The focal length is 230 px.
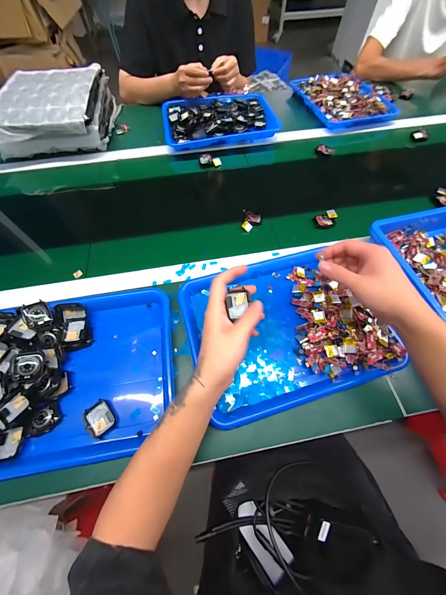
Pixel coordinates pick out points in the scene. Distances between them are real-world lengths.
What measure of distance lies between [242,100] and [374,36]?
1.850 ft

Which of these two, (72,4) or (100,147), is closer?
(100,147)

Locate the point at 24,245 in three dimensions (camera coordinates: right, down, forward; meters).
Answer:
(-0.716, -0.186, 0.812)

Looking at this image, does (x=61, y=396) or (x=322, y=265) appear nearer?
(x=322, y=265)

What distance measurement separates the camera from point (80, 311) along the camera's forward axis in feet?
1.27

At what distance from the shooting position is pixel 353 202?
1314mm

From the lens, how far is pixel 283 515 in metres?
0.36

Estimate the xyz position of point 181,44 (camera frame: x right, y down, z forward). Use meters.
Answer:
(-0.129, -0.793, 0.705)

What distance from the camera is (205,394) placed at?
0.25m

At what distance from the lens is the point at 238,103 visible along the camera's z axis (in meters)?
0.70

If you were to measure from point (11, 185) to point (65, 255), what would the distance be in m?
0.35

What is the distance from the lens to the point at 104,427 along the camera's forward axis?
329 mm

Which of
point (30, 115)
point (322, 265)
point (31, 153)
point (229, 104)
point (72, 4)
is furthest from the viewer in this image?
point (72, 4)

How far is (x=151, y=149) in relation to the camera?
0.64 m

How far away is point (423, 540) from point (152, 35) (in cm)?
192.9

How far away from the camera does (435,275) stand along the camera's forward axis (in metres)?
0.40

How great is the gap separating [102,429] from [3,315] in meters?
0.26

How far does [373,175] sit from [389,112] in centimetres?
54.4

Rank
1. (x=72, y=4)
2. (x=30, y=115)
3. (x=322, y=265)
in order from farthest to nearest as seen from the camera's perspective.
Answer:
(x=72, y=4) > (x=30, y=115) > (x=322, y=265)

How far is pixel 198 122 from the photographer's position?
2.038 feet

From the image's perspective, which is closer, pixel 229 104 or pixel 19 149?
pixel 19 149

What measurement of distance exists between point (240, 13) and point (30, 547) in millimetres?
1430

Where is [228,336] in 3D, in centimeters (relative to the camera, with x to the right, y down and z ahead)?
(0.7, 4.5, 25.9)
